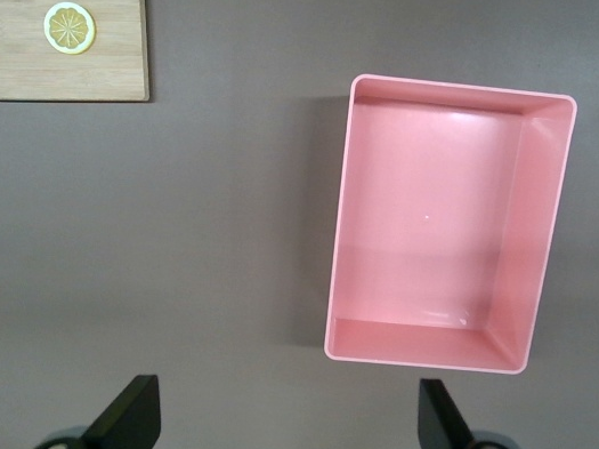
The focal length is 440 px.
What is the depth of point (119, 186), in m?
0.578
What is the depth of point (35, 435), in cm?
64.5
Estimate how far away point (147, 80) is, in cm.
54.7
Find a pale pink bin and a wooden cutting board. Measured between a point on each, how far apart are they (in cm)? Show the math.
Pale pink bin: at (452, 171), depth ≈ 57.2 cm
Wooden cutting board: at (26, 70), depth ≈ 53.9 cm
Gap across the image ≈ 54.7 cm
Depth gap = 57.2 - 53.9 = 3.3 cm
Total distance = √(gap across the image² + depth gap²) = √(54.7² + 3.3²) = 54.8 cm
